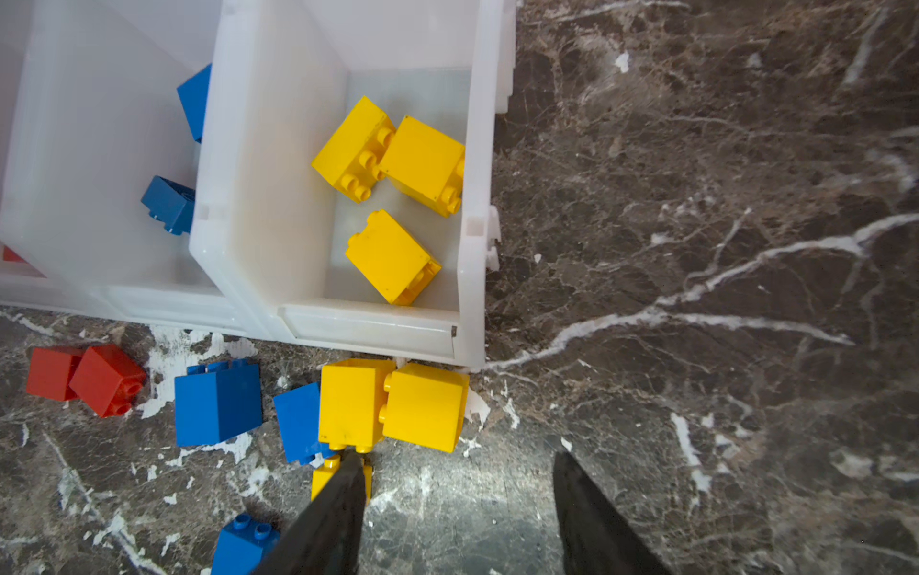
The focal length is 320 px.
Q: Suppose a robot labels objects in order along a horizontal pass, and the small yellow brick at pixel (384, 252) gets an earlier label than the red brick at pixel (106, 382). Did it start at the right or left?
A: right
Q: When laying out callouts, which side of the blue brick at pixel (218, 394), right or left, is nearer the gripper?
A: right
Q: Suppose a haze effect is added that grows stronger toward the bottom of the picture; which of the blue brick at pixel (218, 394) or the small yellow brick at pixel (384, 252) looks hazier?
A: the blue brick
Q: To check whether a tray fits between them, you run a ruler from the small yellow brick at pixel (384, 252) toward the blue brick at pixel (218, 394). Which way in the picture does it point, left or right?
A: left
